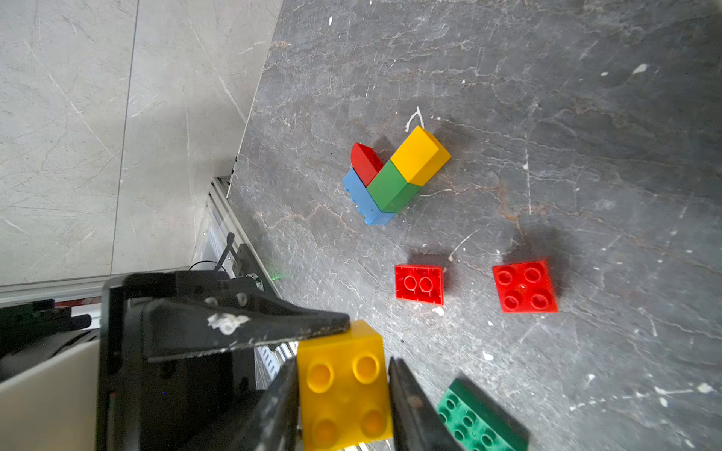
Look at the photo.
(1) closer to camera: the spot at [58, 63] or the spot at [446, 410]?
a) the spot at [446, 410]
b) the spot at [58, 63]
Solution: a
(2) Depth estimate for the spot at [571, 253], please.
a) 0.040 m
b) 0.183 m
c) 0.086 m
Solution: b
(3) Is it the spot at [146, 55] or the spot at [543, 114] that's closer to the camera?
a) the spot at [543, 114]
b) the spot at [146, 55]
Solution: a
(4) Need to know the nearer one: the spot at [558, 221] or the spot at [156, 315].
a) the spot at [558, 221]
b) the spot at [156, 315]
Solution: b
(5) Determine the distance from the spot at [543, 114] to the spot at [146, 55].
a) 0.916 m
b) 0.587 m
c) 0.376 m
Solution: b
